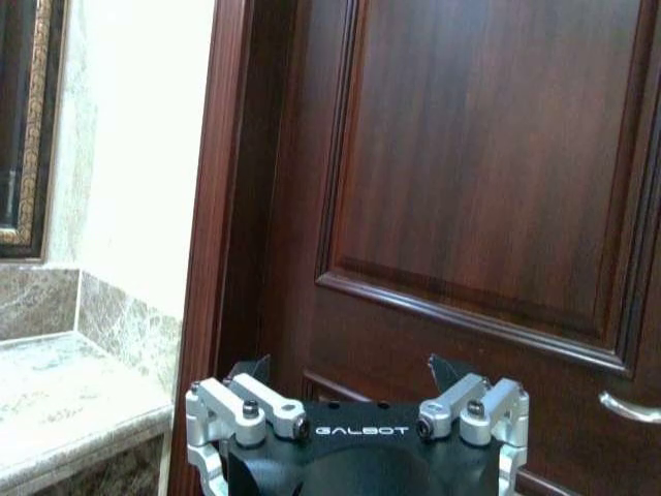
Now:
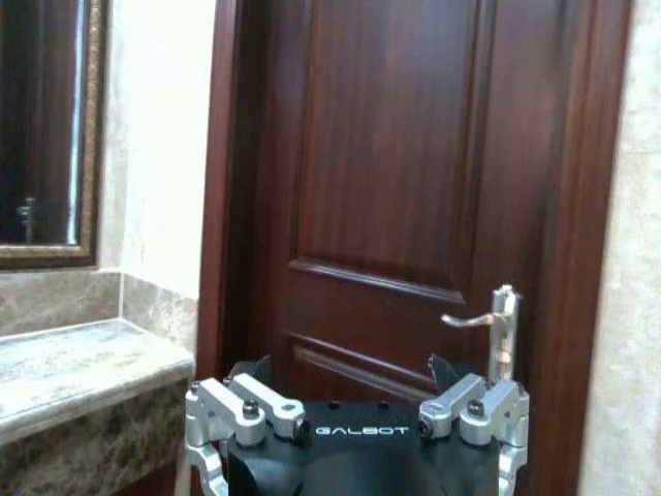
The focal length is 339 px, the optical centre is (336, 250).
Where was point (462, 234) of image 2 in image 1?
[622, 255]
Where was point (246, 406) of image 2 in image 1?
on the gripper
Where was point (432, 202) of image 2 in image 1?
[565, 200]
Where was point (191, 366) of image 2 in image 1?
[168, 417]
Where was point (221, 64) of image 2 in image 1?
out of view
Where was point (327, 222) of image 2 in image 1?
[380, 222]
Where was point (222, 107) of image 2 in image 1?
[230, 40]
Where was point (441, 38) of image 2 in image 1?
out of view
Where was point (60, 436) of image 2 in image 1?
out of view
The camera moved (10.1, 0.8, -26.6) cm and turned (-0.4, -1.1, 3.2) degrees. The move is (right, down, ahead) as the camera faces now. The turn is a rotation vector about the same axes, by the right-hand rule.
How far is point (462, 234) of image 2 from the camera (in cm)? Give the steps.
Same point in image 1: (622, 255)
Lens distortion: small
With the camera's turn undone = (622, 255) rotated by (0.4, 1.1, -3.2) degrees = (633, 236)
Shift in x = 633 - 462 = 171 px
Pixels from centre = 633 - 336 = 297 px
Depth = (focal length * move right - pixels from centre * move ahead) / shift = (339 * 10.1 - 297 * (-26.6)) / 171 = (3423.9 - (-7900.2)) / 171 = 11324.1 / 171 = 66.2 cm
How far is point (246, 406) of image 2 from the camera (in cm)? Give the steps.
Same point in image 1: it moves with the camera, so can't triangulate
Estimated depth ~ 13.8 cm
